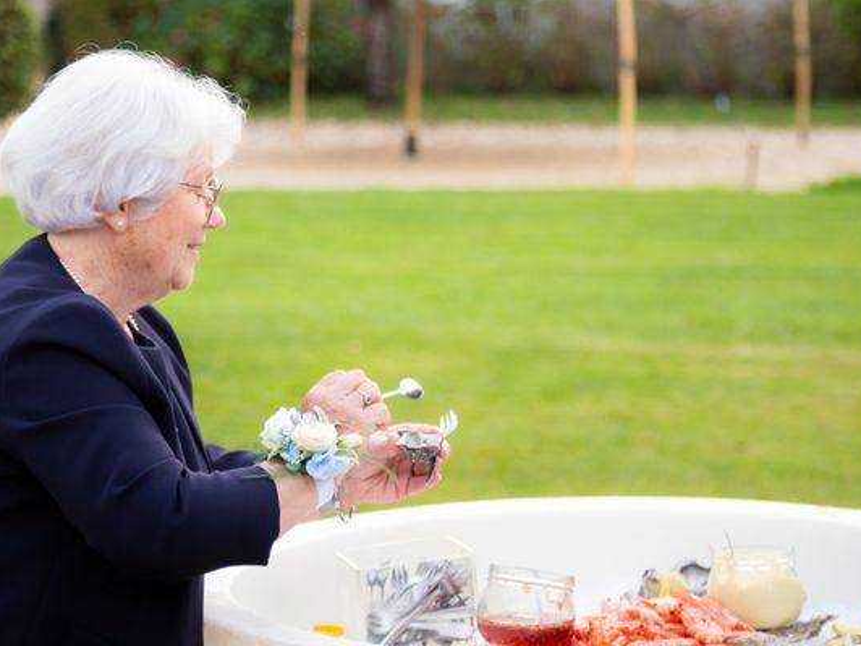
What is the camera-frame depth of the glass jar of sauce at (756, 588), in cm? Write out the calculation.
Opposite edges: (706, 589), (804, 589)
Real size parallel to the image plane: about 17.0 cm
Size in the image = 804 - 706 = 98 px
Focal length: about 1890 px
Depth = focal length * real size / size in the image = 1890 * 17.0 / 98 = 327.9 cm
